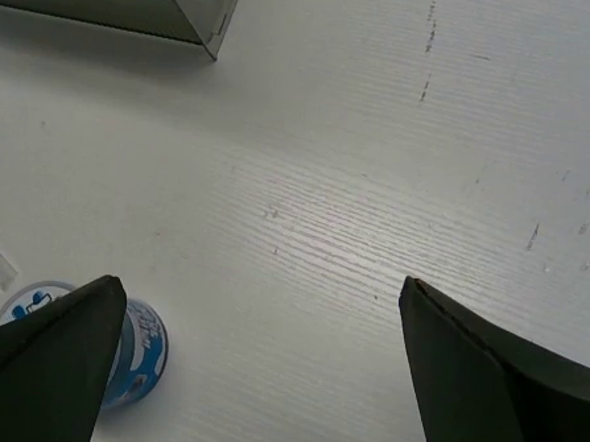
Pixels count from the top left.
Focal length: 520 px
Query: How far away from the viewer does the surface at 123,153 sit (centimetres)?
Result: 34.2 centimetres
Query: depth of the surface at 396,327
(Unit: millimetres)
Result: 275 millimetres
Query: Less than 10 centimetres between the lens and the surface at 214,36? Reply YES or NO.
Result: NO
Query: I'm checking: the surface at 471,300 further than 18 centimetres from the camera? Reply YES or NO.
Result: YES
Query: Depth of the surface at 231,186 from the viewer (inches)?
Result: 12.5 inches
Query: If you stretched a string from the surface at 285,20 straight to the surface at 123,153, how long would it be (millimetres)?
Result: 139 millimetres
